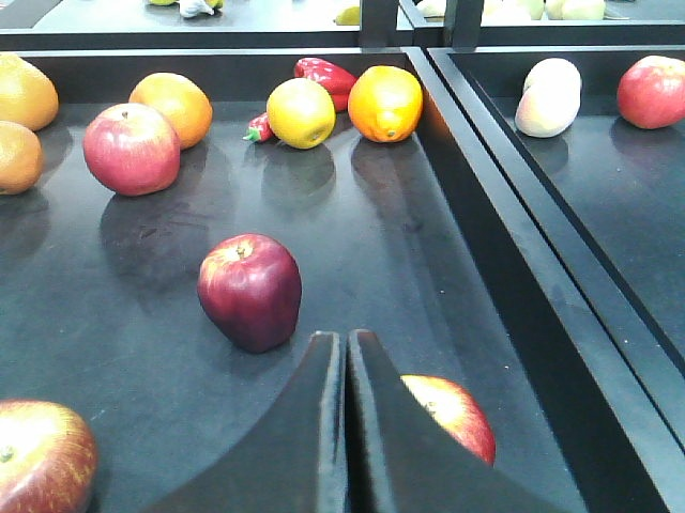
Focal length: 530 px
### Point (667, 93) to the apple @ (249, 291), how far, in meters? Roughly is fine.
Approx. 0.60 meters.

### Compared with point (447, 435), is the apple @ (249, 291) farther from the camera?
Yes.

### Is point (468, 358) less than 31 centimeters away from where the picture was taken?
No.

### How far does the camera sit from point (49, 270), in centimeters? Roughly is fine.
Approx. 48 centimeters.

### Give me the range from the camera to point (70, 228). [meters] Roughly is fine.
Approx. 0.53 meters.

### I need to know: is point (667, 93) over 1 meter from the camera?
No.

